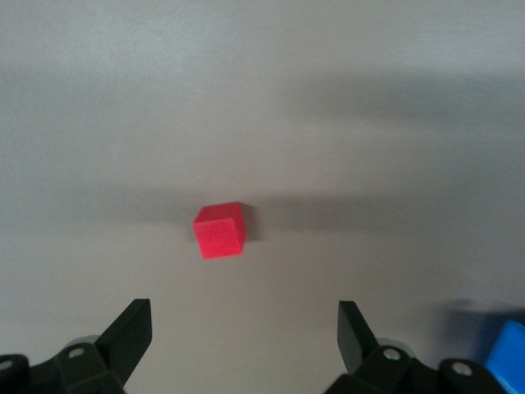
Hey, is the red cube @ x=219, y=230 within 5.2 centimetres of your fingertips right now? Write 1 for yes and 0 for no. 0
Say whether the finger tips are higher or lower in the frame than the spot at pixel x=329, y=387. higher
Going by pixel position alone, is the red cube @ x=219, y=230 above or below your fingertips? above
